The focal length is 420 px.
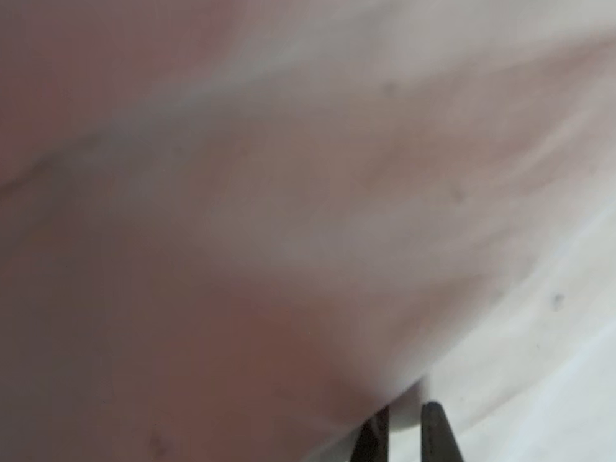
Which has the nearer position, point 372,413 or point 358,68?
point 358,68

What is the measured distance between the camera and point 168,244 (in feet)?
0.241

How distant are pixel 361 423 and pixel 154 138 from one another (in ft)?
0.219

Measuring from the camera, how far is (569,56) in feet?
0.207

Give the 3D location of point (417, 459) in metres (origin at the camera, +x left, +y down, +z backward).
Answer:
(-0.027, 0.052, -0.104)

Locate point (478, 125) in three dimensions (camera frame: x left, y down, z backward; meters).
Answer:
(-0.030, -0.017, -0.068)

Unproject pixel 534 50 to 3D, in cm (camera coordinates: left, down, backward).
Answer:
(-3.8, -2.9, -6.3)

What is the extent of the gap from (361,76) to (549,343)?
0.251ft

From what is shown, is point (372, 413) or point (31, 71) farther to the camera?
point (372, 413)

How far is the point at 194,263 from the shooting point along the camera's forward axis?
0.246 feet

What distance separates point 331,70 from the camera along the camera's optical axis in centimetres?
6.4

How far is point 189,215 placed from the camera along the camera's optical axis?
72mm

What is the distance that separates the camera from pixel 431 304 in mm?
83

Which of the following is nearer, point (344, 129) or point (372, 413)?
point (344, 129)

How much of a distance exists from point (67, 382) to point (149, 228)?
0.028m

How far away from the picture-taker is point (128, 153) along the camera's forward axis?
0.222 feet

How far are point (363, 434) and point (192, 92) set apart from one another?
6.6 cm

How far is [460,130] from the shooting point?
2.69 inches

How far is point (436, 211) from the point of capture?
75 millimetres

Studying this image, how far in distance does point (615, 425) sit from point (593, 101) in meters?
0.100

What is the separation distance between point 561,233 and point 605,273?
0.073 ft
